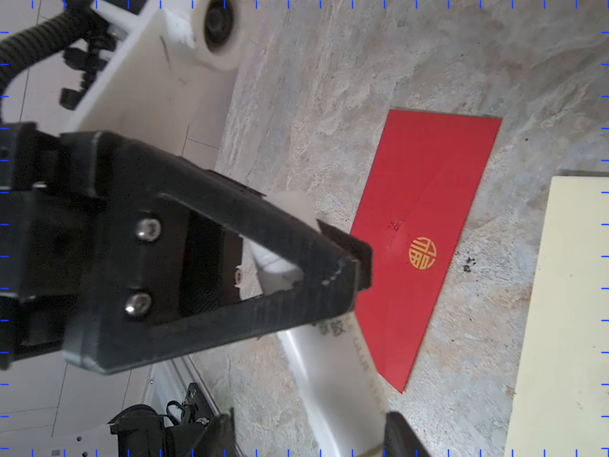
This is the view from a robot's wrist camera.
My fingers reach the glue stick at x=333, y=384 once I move 0.4 inches to the right, 0.2 inches up and 0.4 inches forward.
